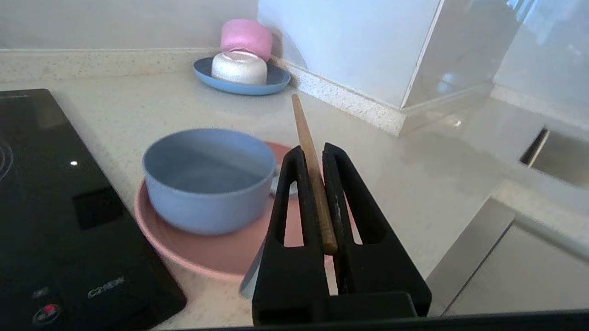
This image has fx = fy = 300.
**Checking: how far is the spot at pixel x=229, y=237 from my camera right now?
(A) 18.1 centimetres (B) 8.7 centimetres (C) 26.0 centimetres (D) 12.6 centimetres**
C

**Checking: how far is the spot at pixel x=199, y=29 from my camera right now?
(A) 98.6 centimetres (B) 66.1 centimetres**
B

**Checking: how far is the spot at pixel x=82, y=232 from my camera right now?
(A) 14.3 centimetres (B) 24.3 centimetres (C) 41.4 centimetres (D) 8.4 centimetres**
B

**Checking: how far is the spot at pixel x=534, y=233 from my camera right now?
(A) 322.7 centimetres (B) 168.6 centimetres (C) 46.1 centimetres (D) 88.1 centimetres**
C

